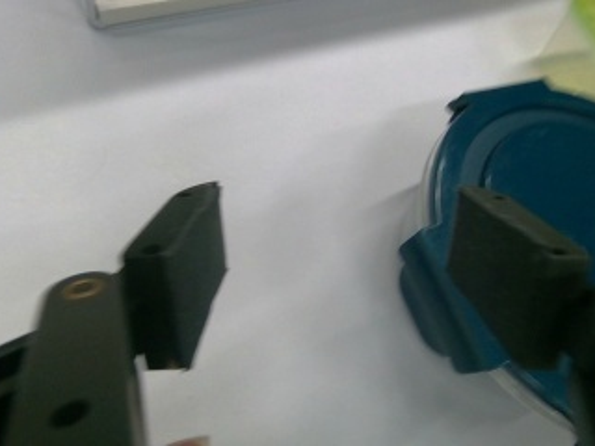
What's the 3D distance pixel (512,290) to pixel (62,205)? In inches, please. about 7.2 inches
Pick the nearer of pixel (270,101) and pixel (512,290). pixel (512,290)
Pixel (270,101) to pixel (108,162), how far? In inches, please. about 3.7 inches
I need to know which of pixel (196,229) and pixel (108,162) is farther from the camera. pixel (108,162)
